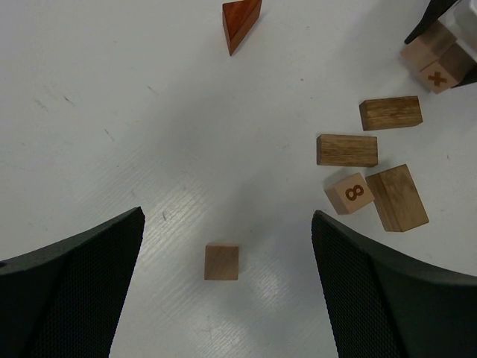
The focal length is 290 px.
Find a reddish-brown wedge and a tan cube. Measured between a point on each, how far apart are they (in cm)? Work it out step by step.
Reddish-brown wedge: at (241, 15), depth ≈ 29.3 cm
Tan cube: at (350, 194), depth ≈ 27.4 cm
Offset across the image ≈ 20.7 cm
Depth offset = 29.3 - 27.4 = 1.9 cm
Total distance = sqrt(offset across the image^2 + depth offset^2) = sqrt(20.7^2 + 1.9^2) = 20.8 cm
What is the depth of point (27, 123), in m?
0.295
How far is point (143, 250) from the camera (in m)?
0.284
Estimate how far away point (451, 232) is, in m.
0.303
